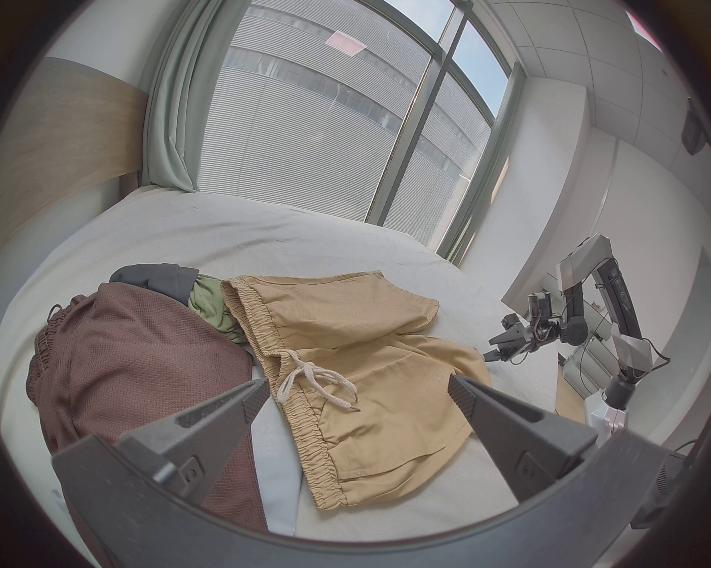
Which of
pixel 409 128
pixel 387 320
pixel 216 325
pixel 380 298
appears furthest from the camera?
pixel 409 128

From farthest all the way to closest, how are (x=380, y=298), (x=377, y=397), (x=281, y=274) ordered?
(x=380, y=298), (x=281, y=274), (x=377, y=397)

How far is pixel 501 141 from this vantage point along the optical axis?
1.422m

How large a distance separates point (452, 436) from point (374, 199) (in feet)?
5.253

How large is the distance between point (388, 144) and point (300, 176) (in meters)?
0.749

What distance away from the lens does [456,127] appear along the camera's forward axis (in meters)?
1.347

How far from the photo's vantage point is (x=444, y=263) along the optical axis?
1.245 meters

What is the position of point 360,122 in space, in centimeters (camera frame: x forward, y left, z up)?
(110.2, -3.7, 113.5)

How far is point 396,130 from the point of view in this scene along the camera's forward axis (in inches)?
48.94

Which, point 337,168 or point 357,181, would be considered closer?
point 337,168

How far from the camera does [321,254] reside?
60.3 cm

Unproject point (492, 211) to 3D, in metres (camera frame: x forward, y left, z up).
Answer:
(1.735, -1.493, 0.791)

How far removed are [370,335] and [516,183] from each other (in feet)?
7.629

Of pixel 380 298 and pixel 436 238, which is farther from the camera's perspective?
pixel 436 238

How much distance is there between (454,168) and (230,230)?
202.2 cm

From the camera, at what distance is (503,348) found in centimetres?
38.0

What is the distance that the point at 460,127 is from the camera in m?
1.369

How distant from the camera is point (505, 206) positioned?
5.291 ft

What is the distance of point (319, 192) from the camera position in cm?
126.8

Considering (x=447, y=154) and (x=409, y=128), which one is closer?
(x=409, y=128)

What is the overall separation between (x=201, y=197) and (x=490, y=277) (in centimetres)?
245.2

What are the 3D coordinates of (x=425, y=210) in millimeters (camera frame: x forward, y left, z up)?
(1749, -690, 724)

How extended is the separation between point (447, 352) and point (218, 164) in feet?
4.487
